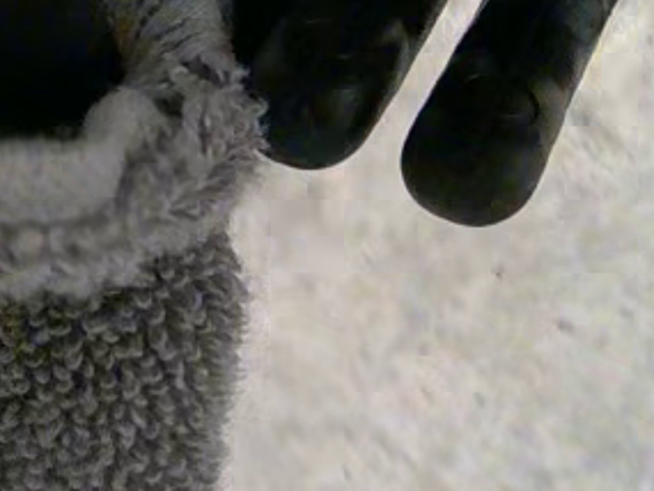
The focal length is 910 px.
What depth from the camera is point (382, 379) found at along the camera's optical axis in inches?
26.54

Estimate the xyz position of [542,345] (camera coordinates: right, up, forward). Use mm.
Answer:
(147, -69, 661)

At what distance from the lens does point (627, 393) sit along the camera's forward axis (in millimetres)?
654

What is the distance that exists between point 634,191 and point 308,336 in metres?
0.247

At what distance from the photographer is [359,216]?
0.677 m

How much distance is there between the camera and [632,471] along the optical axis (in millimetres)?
653

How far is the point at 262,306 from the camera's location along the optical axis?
2.246 feet

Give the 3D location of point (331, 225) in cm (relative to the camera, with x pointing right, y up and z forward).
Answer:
(0.2, 1.5, 67.9)

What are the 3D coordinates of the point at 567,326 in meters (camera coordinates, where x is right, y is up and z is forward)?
(0.164, -0.056, 0.660)

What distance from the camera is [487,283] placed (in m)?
0.666

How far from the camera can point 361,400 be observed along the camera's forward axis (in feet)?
2.215

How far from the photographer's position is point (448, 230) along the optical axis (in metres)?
0.671

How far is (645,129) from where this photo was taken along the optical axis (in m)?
0.654
